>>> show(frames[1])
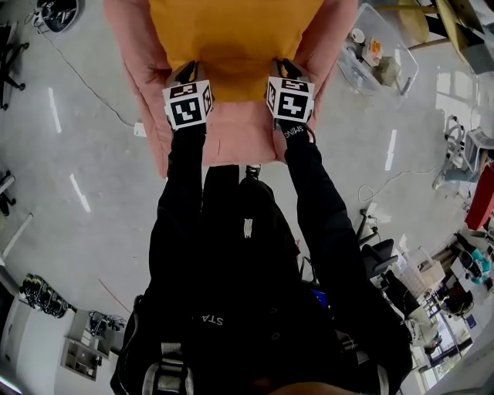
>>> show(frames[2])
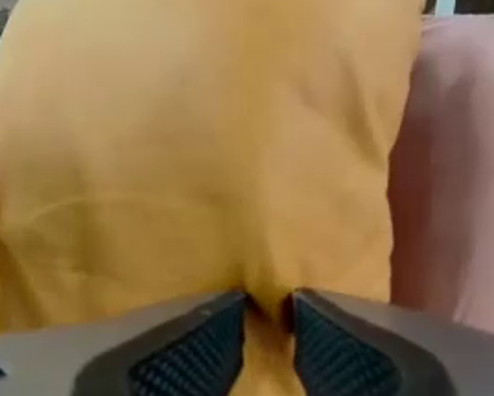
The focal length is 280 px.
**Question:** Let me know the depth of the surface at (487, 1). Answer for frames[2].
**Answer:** 49.8 in

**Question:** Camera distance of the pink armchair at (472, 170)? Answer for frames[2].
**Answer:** 6.1 in

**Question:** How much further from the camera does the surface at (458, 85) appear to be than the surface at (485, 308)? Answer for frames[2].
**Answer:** 0.9 in

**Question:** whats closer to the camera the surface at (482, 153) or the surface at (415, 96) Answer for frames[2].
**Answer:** the surface at (482, 153)

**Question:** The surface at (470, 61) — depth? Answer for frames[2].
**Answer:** 6.2 in

